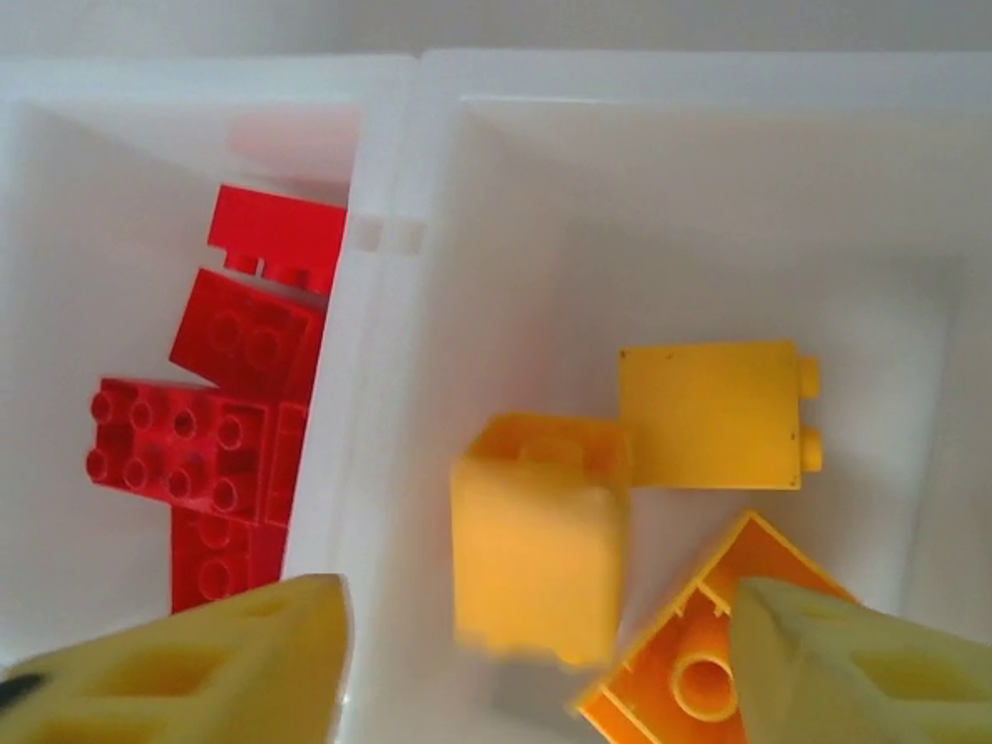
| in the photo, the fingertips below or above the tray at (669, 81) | below |
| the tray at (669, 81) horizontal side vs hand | right |
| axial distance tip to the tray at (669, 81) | 52 mm |
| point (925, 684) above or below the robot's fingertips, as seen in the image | below |
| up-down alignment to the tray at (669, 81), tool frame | 67 mm up |
